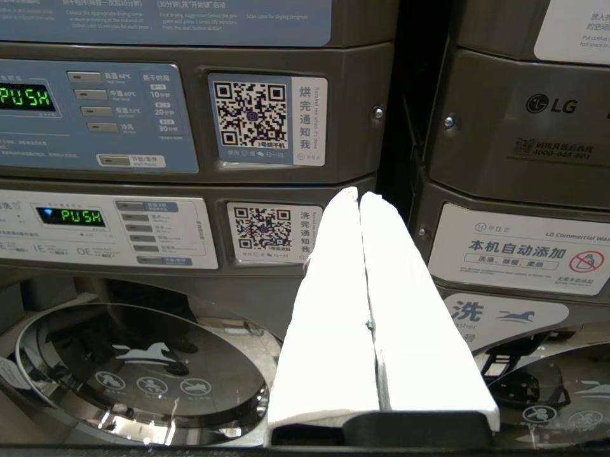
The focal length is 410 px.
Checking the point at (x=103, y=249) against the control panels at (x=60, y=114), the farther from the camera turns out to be the point at (x=103, y=249).
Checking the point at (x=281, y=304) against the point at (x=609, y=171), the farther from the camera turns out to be the point at (x=281, y=304).
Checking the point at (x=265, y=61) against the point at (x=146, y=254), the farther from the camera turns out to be the point at (x=146, y=254).
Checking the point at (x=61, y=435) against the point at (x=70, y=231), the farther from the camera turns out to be the point at (x=61, y=435).
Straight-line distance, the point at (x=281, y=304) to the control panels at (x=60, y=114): 31.9 cm.
